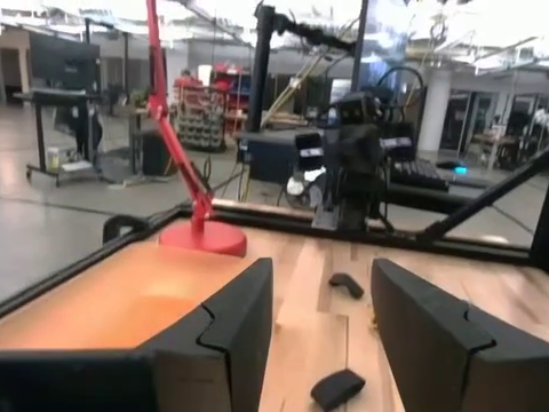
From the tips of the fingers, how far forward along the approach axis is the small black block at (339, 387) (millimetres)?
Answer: 129 millimetres from the fingertips.
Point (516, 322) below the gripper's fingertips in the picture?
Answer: Yes.
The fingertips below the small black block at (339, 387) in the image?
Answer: No.
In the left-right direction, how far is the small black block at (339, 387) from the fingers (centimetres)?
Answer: Looks like 2.8 centimetres to the right.
